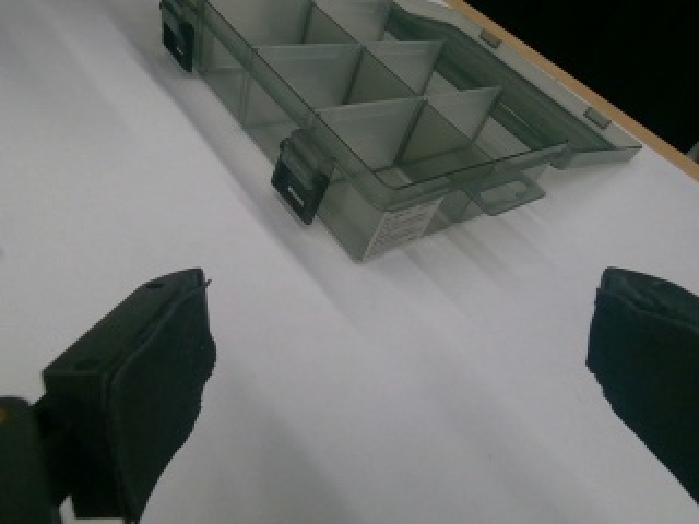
Distance of pixel (x=197, y=433) from the lens in centimetres? Digits only.
Answer:
13.5
Distance of pixel (x=475, y=308) from the lens in centimetres? Digits only.
Answer:
19.9
Distance of pixel (x=29, y=234) from the lens in centimetres? Digits only.
Answer:
16.2
Distance of pixel (x=634, y=341) from the lens in centimetres? Digits only.
Answer:
7.7
Distance of pixel (x=162, y=413) from the lens in centimetres? Digits only.
Answer:
7.3
Distance of pixel (x=490, y=350) from the lens in centimetres? Digits only.
Answer:
18.6
